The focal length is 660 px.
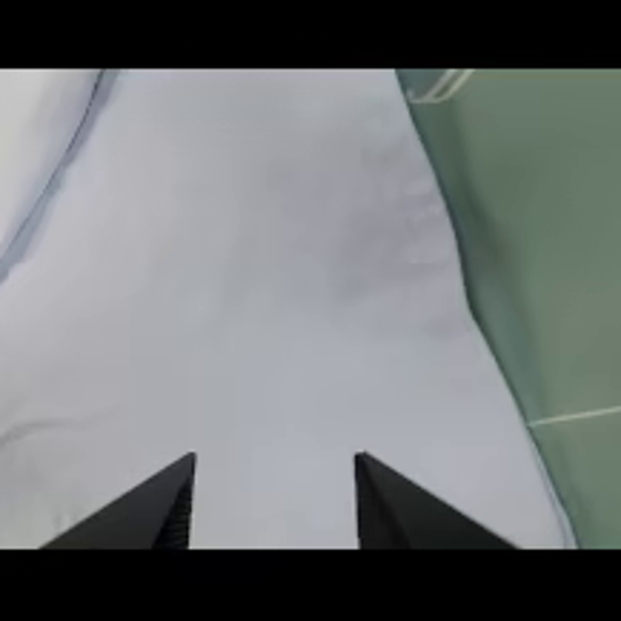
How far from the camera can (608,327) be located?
21.0cm

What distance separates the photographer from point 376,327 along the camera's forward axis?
0.261 metres

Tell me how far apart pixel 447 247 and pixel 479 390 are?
0.173ft

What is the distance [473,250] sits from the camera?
0.229 metres

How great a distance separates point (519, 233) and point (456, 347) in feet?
0.153

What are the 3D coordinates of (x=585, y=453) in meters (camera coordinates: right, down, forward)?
(0.092, 0.048, 0.224)

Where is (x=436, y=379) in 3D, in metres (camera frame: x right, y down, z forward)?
(0.047, 0.026, 0.249)

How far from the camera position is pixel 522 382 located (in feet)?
0.753

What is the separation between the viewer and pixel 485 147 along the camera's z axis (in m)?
0.219

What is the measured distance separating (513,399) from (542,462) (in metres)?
0.024

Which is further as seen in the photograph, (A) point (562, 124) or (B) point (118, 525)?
(A) point (562, 124)

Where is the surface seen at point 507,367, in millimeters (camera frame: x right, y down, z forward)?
(68, 20, 231)

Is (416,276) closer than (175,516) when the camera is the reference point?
No

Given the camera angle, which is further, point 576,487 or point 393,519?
point 576,487

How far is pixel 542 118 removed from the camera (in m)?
0.208

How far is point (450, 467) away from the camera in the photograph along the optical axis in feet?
0.831

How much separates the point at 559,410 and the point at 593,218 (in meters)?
0.064

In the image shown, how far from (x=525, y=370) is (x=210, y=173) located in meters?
0.155

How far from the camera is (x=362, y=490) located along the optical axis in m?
0.182

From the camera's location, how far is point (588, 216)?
207mm

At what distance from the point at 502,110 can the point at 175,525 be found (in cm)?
15.9
